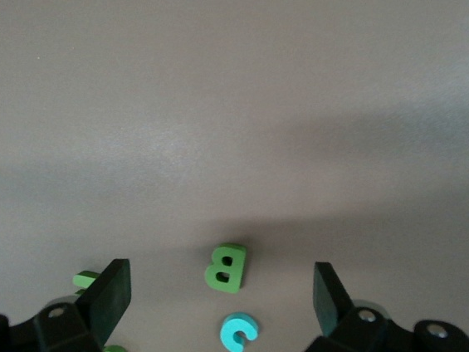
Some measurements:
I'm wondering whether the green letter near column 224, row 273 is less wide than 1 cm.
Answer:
no
